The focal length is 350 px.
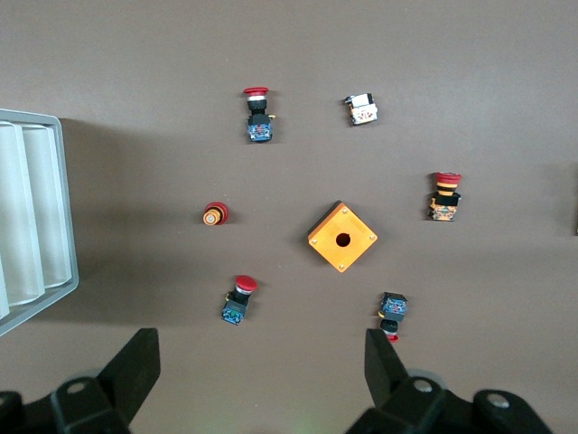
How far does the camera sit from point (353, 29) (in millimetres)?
519

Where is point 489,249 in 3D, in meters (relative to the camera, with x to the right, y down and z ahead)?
(0.334, 0.048, 0.588)

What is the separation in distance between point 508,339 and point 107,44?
2.720ft

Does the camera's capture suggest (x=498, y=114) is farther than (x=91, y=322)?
No

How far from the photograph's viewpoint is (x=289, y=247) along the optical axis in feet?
1.934

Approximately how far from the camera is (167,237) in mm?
587

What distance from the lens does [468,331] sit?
620 millimetres

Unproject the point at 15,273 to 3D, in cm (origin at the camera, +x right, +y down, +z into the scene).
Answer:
(-38.8, 7.4, 48.7)

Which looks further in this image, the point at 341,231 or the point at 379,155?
the point at 379,155

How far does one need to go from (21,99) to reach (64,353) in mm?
440

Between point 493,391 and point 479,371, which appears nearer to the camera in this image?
point 493,391

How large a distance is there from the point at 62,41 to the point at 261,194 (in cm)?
37.8

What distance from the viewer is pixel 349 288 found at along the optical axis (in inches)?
23.78

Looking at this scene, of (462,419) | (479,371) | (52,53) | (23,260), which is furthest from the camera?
(479,371)

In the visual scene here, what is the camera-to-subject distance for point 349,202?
0.573 m

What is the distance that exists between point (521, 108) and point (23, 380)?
0.983m

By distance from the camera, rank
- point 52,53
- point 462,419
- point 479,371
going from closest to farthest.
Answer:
point 462,419 < point 52,53 < point 479,371

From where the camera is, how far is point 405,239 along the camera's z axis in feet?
1.920

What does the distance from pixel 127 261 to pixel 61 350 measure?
0.220m

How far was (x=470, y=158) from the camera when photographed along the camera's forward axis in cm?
55.7

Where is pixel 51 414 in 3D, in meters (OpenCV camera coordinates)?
(-0.068, 0.054, 0.098)

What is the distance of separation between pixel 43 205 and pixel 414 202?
586 millimetres

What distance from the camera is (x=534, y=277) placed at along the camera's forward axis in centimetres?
59.8
